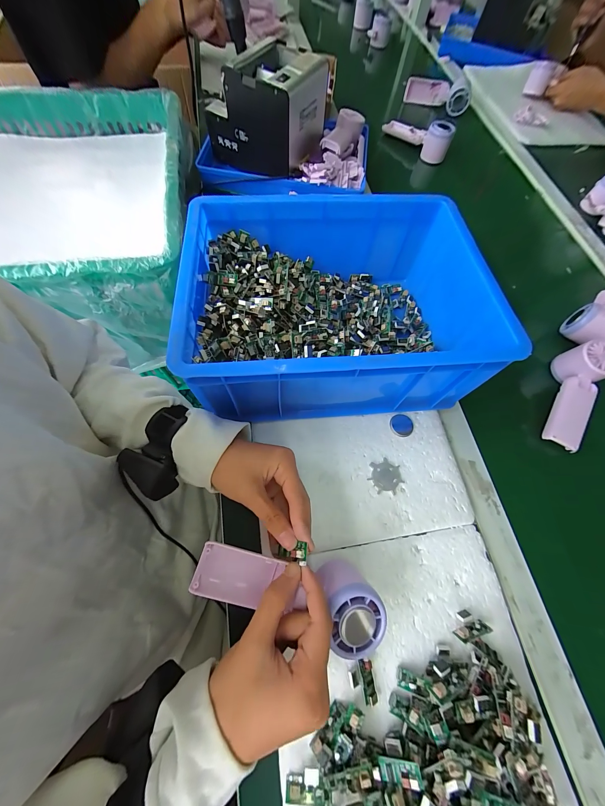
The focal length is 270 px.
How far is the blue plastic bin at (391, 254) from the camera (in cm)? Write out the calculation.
Opposite edges: (167, 351), (531, 342)
Actual size ≈ 46.3 cm
Size in pixels = √((531 − 167)² + (351 − 342)²) = 364 px
Depth = focal length × actual size / size in pixels = 270 × 46.3 / 364 = 34.3 cm
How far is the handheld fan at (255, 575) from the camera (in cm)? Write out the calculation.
Opposite edges: (202, 548), (385, 627)
Actual size ≈ 18.0 cm
Size in pixels = √((385 − 202)² + (627 − 548)²) = 199 px
Depth = focal length × actual size / size in pixels = 270 × 18.0 / 199 = 24.4 cm
